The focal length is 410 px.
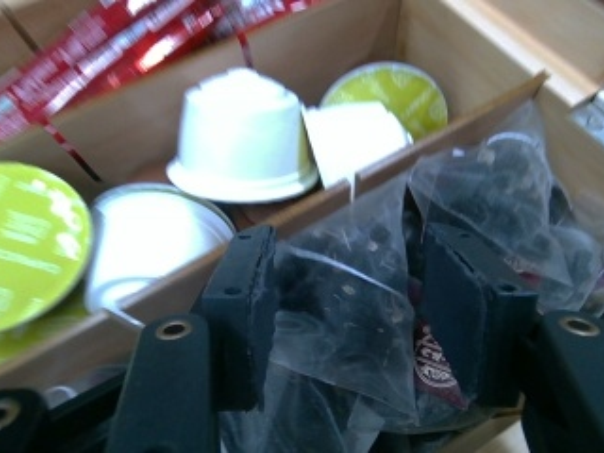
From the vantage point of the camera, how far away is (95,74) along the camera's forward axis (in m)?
0.15

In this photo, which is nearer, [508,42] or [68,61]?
[508,42]

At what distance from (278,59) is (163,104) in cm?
4.5

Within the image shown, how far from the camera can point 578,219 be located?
0.407 feet

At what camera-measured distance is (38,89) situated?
0.16 m

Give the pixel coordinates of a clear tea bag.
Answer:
(359, 284)

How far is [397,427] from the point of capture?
0.10m

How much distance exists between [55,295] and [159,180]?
0.181ft

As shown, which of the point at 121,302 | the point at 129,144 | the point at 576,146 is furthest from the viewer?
the point at 129,144

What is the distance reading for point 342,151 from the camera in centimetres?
12.9

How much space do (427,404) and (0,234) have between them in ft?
0.41

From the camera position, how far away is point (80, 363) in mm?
105

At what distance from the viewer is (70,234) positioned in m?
0.12

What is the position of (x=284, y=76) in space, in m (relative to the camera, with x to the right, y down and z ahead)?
(-0.007, -0.057, 0.157)

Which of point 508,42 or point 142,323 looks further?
point 508,42

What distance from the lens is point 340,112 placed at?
139mm

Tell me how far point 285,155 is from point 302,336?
0.199 feet

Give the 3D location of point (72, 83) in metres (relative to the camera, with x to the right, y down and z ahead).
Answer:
(-0.085, -0.053, 0.154)
